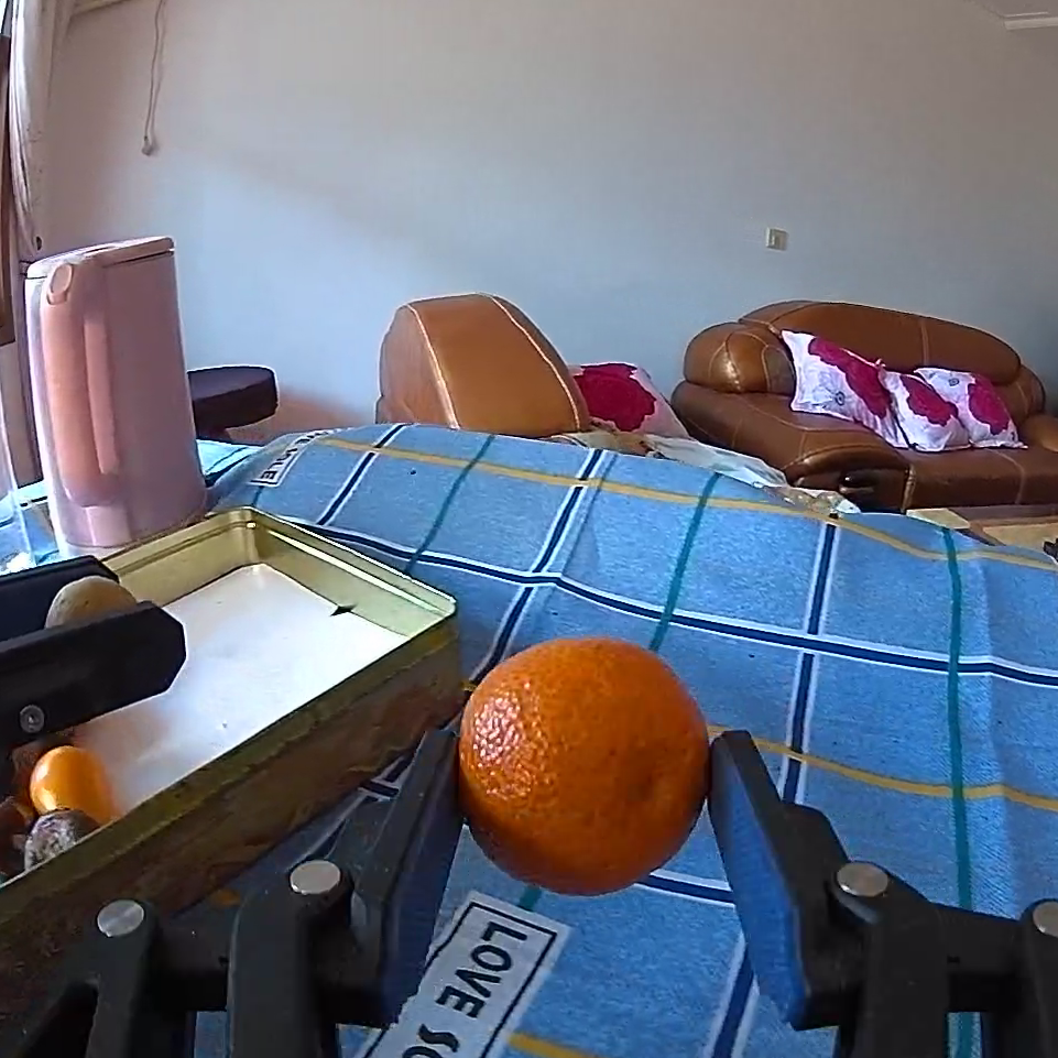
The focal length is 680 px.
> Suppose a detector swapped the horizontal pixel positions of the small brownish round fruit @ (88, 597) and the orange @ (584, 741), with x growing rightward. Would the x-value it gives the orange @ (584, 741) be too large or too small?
too small
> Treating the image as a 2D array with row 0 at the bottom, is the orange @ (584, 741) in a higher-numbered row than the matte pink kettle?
no
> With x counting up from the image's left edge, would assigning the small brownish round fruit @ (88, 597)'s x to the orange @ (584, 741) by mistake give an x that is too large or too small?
too small
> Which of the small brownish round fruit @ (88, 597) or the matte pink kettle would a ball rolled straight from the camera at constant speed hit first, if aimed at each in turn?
the small brownish round fruit
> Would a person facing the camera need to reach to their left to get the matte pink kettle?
no
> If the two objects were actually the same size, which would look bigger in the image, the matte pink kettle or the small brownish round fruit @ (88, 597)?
the small brownish round fruit
